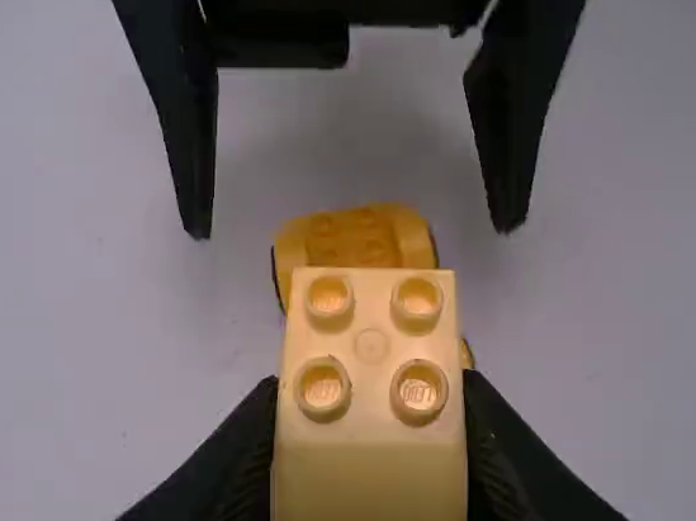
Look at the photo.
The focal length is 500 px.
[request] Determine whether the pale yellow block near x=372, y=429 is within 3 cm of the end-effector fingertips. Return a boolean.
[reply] true
